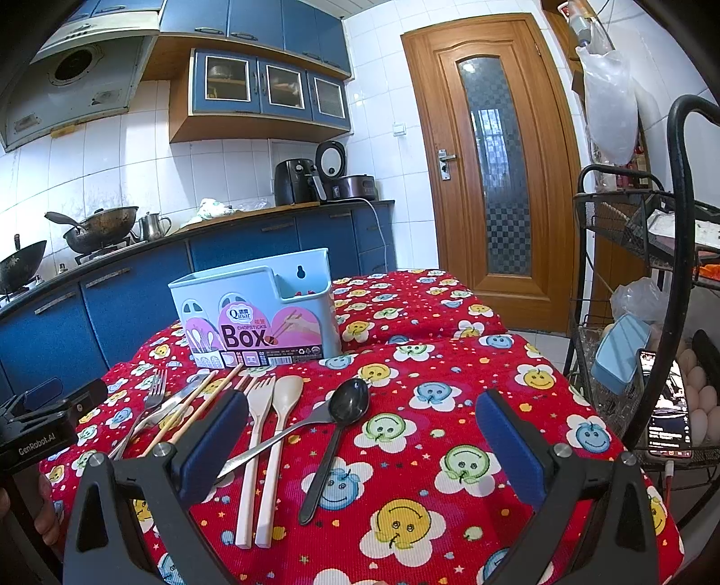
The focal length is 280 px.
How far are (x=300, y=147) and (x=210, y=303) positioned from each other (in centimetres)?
174.0

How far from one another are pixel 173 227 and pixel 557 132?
196.4cm

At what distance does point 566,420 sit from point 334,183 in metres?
1.628

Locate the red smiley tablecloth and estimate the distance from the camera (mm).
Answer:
[450, 396], 193 mm

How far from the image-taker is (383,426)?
17.5cm

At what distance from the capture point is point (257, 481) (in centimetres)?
13.7

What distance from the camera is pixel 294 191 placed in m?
1.276

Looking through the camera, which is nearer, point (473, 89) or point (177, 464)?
point (177, 464)

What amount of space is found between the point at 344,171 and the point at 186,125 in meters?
1.087

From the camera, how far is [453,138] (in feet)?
4.046

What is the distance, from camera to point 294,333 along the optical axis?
27.6 cm

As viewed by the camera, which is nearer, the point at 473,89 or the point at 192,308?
the point at 192,308

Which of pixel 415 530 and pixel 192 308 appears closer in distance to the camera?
pixel 415 530

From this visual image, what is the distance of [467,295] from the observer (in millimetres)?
400

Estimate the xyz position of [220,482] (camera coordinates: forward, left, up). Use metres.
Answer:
(0.134, 0.089, -0.107)

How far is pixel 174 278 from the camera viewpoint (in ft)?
2.308

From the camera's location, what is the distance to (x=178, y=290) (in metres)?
0.266

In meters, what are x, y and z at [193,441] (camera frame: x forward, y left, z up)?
(0.067, 0.052, -0.040)
